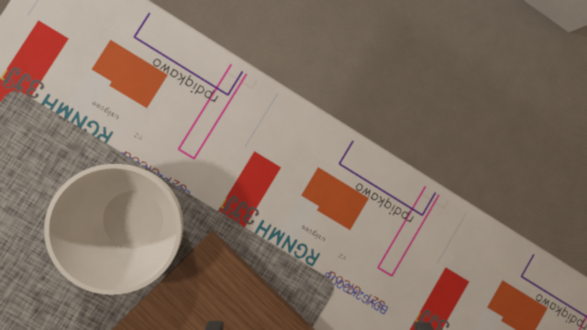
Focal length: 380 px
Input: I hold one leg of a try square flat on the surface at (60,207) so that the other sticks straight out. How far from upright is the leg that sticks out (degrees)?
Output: About 85 deg
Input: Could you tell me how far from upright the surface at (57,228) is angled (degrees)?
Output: About 6 deg
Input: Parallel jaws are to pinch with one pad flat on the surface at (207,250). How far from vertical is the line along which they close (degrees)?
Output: About 0 deg
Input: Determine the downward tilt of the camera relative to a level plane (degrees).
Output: About 84 deg
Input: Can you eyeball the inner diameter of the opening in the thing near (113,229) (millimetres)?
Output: About 101 millimetres
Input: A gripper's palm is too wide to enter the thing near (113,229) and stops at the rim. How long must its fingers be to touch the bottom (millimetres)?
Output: About 51 millimetres
